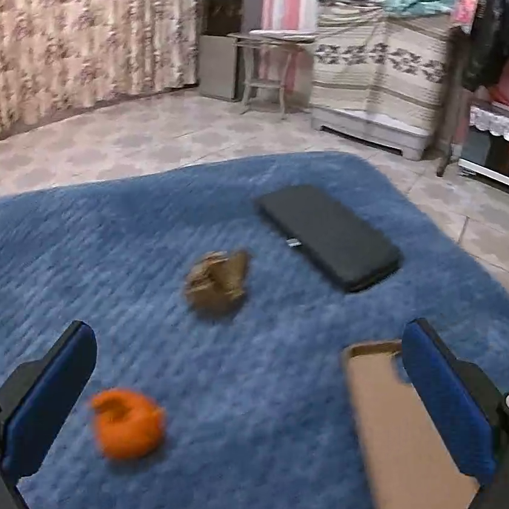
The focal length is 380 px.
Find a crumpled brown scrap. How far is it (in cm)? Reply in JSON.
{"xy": [217, 286], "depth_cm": 27.7}
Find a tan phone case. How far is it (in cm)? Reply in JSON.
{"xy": [408, 446], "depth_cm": 18.7}
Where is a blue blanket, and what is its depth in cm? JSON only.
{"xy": [138, 222], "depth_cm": 37.5}
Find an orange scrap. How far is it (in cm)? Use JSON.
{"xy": [127, 423], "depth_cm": 17.3}
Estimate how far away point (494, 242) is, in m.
1.311
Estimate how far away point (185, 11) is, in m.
2.613
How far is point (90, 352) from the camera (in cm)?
10.2
